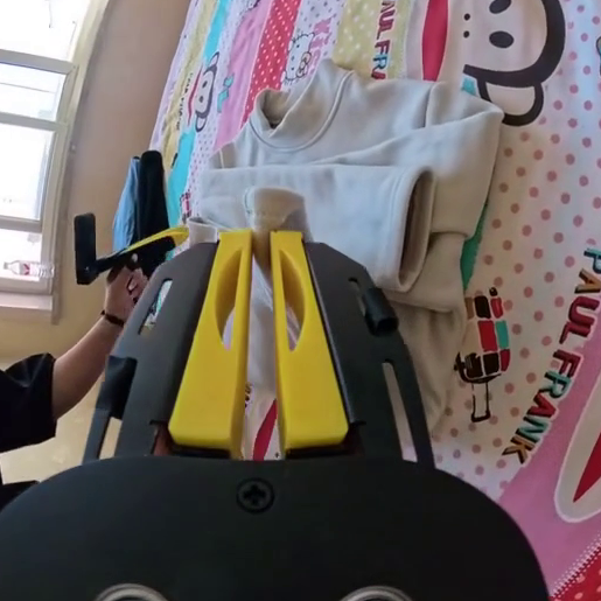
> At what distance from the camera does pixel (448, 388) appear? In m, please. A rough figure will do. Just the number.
0.22
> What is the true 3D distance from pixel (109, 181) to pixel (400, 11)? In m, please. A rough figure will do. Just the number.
1.10
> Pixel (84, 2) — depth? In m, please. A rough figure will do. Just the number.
0.71
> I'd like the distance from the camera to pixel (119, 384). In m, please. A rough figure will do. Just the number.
0.07
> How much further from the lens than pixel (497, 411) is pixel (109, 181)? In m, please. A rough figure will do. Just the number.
0.77
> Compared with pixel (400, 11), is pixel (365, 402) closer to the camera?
Yes.
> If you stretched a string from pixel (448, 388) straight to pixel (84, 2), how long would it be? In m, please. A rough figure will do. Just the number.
1.58
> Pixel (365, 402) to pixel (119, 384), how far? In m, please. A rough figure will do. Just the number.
0.06
